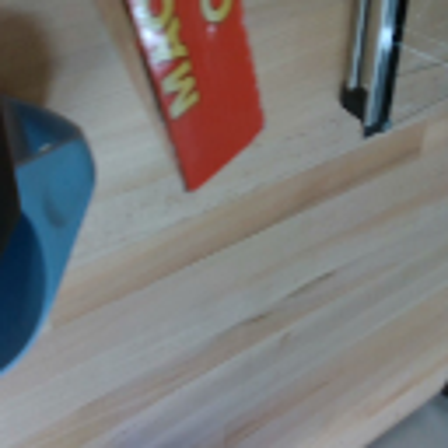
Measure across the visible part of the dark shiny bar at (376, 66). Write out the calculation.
True span ≈ 4.0 cm
Opposite edges: (348, 62), (396, 69)
Span in the image = √((396 - 348)² + (69 - 62)²) = 49 px
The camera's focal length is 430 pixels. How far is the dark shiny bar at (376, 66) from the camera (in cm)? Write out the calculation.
Distance = focal length · true span / span in the image = 430 · 4.0 / 49 = 35.1 cm
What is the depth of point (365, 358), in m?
0.592
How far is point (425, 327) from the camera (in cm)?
64.8
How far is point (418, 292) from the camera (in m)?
0.596
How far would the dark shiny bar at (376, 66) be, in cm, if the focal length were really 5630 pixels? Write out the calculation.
Distance = focal length · true span / span in the image = 5630 · 4.0 / 49 = 459.6 cm
